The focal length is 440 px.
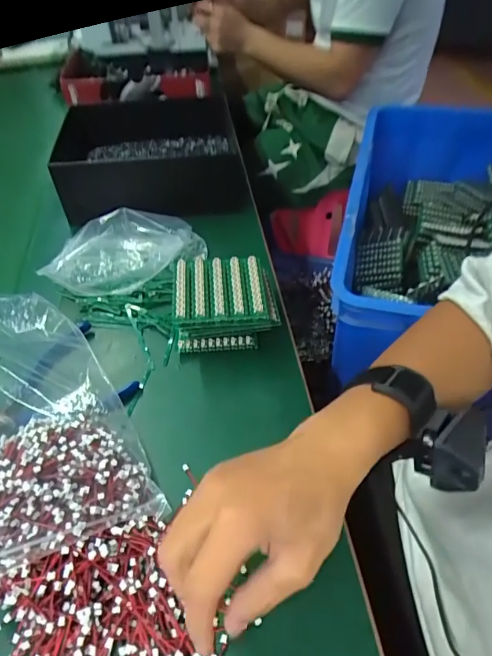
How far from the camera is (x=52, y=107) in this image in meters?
1.005

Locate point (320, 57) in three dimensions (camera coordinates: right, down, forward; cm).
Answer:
(18.5, -66.7, 109.5)

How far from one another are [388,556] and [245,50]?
3.943 ft

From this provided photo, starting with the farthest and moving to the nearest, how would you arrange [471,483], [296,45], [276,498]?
1. [296,45]
2. [471,483]
3. [276,498]

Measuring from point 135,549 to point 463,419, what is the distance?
0.799ft

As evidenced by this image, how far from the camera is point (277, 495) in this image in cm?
23.4

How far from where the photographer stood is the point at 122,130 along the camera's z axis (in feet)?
2.244

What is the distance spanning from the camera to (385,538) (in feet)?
1.537

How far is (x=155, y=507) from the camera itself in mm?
340

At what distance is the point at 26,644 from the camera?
28.2 cm

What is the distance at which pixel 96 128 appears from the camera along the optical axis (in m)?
0.676

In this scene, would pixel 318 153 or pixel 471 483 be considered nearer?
pixel 471 483

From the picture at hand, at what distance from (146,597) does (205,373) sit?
0.640ft

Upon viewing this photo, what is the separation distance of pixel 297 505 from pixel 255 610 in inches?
2.53

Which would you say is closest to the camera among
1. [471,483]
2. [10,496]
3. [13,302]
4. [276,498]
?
[276,498]

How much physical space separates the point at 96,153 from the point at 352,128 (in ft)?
2.627

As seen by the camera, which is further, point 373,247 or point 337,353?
point 373,247

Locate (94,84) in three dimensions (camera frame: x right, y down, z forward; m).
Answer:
(-0.242, -0.391, 0.712)

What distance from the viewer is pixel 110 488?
0.334 metres

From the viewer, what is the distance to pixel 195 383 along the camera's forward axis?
429 millimetres

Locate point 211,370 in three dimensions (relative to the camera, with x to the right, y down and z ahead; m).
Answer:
(-0.034, 0.042, 0.436)

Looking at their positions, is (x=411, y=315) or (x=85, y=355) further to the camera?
(x=411, y=315)

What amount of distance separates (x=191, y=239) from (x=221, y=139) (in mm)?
244
